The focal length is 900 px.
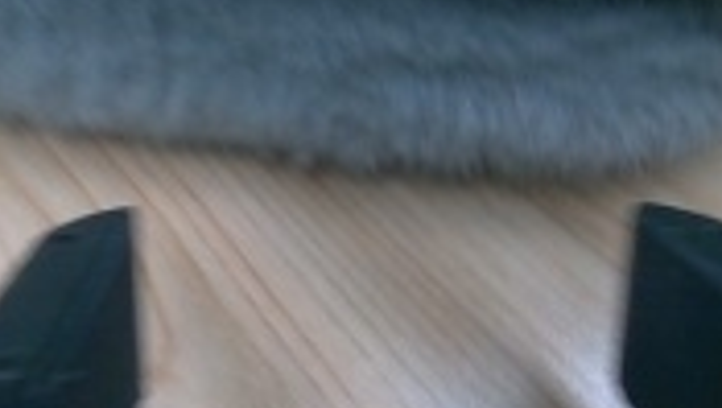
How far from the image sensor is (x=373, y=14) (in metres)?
0.115

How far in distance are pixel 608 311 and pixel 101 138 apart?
7.8 cm

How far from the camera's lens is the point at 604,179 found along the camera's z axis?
135 millimetres

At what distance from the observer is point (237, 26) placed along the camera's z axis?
11.7 centimetres

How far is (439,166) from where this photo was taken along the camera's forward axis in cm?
13.1

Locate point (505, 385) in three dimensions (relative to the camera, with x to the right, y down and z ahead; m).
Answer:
(0.018, 0.023, 0.118)

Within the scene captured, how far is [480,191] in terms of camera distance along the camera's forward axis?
13.3 centimetres

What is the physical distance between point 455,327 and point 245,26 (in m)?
0.049

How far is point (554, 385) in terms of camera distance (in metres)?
0.118

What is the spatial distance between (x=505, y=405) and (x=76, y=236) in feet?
0.195

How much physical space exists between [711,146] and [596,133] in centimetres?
2.6

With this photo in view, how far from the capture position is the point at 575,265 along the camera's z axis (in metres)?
0.127

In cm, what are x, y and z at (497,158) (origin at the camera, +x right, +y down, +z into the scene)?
(1.9, -0.6, 12.7)

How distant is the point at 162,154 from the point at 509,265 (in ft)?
0.175

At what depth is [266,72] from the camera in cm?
12.0

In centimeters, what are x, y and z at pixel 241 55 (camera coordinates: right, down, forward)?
(-1.6, -2.0, 11.9)

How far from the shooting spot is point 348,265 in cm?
12.6

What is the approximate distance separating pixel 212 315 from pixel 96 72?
3.7 centimetres
